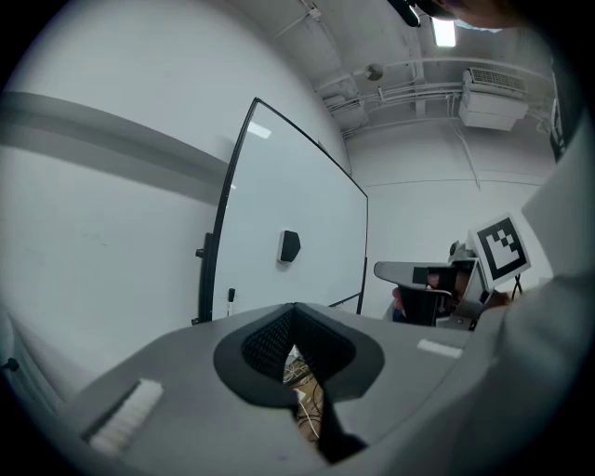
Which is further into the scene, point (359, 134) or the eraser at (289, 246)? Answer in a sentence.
Seen from the camera, of point (359, 134) and the eraser at (289, 246) the further one is point (359, 134).
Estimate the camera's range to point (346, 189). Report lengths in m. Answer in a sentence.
The camera sees point (346, 189) at a depth of 0.925 m.
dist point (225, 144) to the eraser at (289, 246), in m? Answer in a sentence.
The vector from point (225, 144) to the eraser at (289, 246) has a length of 0.522 m.
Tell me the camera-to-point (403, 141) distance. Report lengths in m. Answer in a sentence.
The distance from the camera to point (403, 141) is 1.612 m.
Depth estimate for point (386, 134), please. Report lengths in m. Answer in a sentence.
The estimated depth of point (386, 134) from the camera is 1.758 m.
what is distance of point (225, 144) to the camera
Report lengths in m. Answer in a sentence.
Seen from the camera, point (225, 144) lies at a depth of 0.508 m.
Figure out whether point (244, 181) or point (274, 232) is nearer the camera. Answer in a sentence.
The nearer to the camera, of point (274, 232) and point (244, 181), is point (244, 181).
